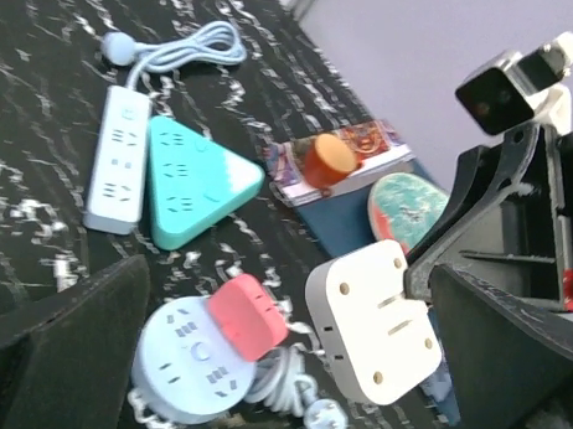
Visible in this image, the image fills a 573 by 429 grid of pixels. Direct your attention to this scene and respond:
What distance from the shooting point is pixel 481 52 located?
726mm

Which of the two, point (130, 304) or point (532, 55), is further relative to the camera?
point (532, 55)

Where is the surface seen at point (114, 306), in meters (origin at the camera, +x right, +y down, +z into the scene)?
(-0.043, 0.023, 0.120)

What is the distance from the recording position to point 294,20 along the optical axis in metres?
0.89

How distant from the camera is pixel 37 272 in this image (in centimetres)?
39.9

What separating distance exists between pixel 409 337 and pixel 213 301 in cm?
22.8

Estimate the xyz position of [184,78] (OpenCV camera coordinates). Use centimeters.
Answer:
(-13.4, -17.8, 63.4)

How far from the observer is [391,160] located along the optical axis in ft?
2.53

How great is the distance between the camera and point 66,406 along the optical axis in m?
0.10

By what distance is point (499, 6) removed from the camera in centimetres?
69.6

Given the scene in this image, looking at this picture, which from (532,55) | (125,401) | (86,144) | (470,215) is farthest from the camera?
(86,144)

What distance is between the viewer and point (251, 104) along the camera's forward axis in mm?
677

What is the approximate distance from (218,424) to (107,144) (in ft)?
0.92

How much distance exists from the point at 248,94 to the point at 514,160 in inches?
19.22

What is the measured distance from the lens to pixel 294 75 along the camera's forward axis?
780mm

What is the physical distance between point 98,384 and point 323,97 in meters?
0.72

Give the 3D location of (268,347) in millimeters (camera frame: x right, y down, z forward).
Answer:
(-14, 106, 388)

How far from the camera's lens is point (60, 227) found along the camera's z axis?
0.43m

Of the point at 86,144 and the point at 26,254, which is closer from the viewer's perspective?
the point at 26,254

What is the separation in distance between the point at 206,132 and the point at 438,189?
0.41 meters

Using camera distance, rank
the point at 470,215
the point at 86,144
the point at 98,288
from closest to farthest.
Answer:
the point at 98,288, the point at 470,215, the point at 86,144

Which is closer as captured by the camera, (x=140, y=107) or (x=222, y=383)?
(x=222, y=383)

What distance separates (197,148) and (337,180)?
0.19 meters
